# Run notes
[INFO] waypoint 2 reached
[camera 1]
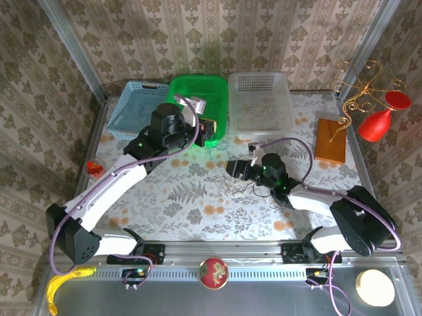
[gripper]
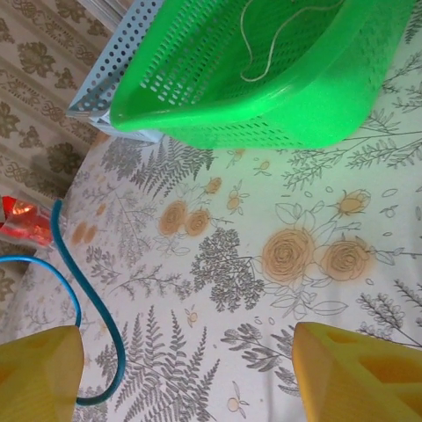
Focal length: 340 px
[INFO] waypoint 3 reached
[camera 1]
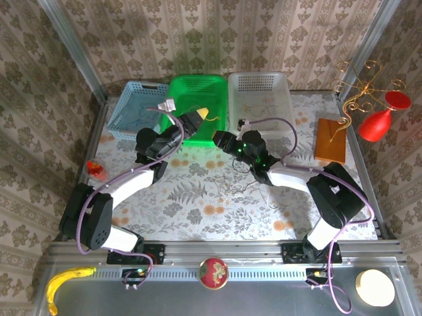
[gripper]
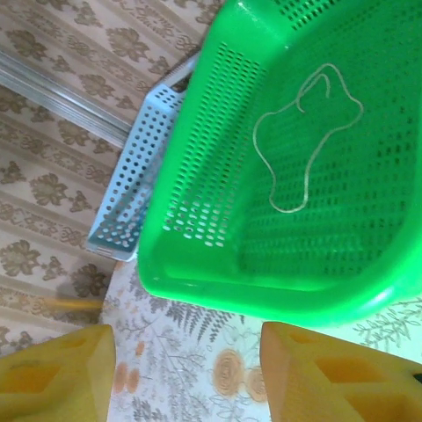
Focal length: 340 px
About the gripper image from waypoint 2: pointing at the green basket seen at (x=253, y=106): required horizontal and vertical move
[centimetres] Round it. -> 4 cm right; 5 cm up
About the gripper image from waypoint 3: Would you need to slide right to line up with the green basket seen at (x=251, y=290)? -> yep
